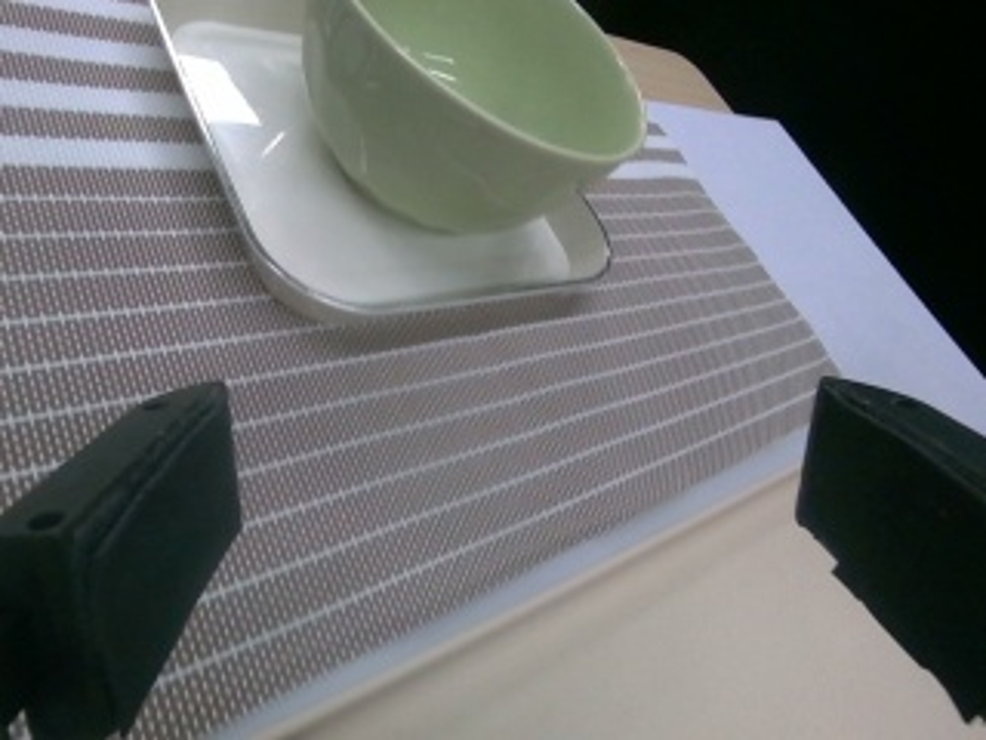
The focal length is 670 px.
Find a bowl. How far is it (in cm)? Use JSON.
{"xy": [445, 131], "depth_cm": 18.3}
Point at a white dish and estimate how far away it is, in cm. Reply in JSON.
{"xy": [349, 266], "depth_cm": 21.5}
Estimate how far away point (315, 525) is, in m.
0.167
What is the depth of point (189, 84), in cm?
20.9
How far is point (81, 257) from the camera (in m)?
0.174
